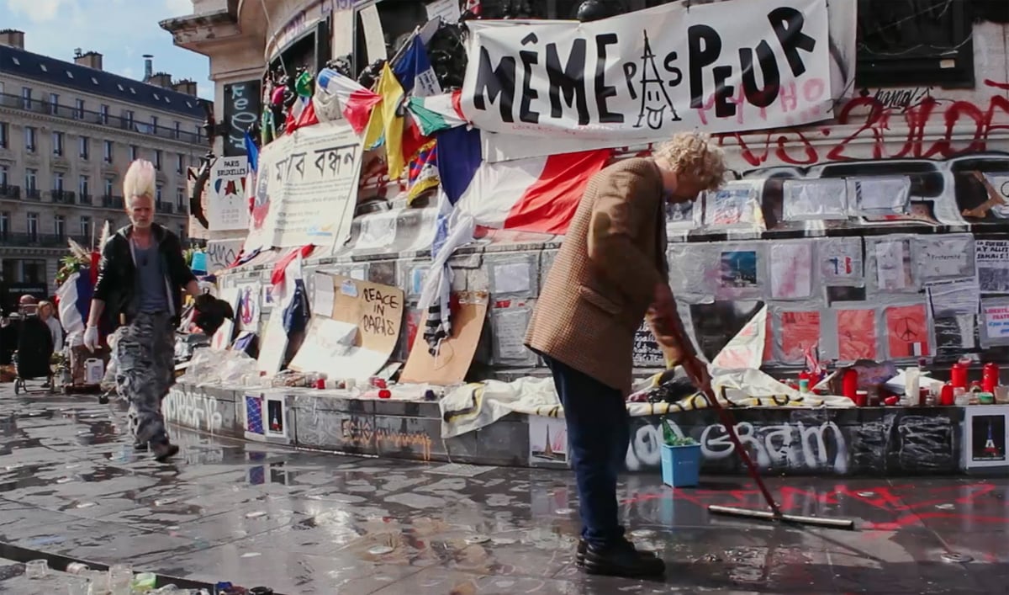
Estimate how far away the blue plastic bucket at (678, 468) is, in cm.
604.3
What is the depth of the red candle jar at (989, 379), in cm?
647.7
